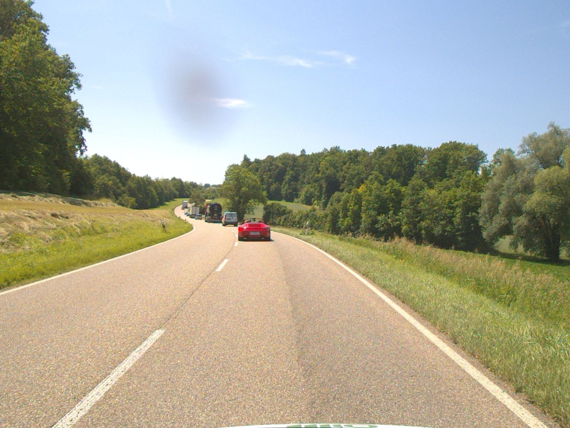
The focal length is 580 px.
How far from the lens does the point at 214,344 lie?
6793 millimetres

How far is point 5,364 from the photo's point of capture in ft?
19.2

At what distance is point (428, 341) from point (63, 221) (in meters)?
23.4

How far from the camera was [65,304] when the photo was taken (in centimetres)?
971

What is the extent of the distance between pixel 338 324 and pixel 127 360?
312cm

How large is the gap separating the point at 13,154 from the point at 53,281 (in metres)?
45.3

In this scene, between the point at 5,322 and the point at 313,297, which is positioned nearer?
the point at 5,322

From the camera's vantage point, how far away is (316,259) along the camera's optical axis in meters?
19.5

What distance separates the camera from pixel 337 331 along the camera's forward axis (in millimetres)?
7534

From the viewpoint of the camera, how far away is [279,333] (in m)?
7.39

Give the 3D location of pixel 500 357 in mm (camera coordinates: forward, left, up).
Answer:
(5833, -2208, -1395)

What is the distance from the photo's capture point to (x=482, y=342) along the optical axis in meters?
6.43

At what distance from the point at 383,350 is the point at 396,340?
1.83ft

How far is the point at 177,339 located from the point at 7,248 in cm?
1351

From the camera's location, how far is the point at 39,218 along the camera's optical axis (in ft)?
80.9

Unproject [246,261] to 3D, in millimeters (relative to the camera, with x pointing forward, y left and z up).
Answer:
(18524, 1226, -1450)

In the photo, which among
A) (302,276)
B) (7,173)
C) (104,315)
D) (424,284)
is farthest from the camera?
(7,173)

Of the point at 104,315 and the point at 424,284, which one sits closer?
the point at 104,315

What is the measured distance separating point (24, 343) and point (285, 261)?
12.1 m

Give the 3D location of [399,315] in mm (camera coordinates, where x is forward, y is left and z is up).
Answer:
(8729, -1745, -1479)

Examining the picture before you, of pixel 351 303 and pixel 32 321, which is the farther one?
pixel 351 303

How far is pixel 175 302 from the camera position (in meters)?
9.96

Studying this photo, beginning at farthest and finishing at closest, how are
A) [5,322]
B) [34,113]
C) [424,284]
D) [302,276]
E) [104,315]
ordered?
[34,113], [302,276], [424,284], [104,315], [5,322]
